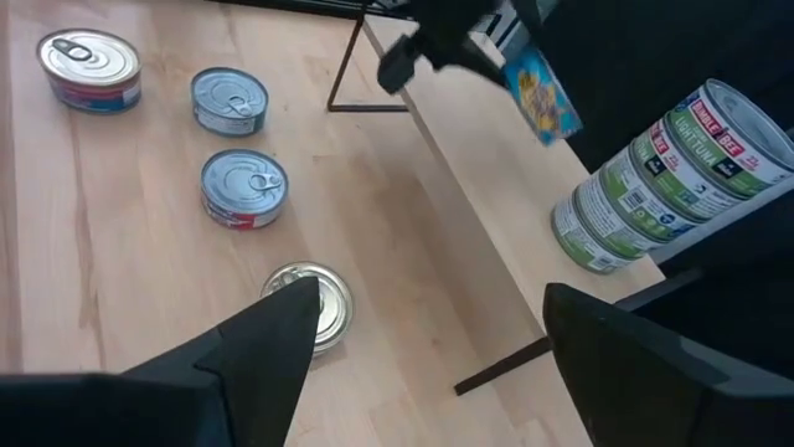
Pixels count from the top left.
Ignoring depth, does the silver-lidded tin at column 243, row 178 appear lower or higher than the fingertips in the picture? The silver-lidded tin at column 243, row 178 is higher in the picture.
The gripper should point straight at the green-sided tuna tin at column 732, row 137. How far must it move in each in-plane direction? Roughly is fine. 8 inches right and 1 inch up, then it's aligned.
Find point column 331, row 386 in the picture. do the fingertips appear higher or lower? In the picture, the fingertips appear higher than point column 331, row 386.
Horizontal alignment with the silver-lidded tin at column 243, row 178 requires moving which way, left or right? Easy: left.
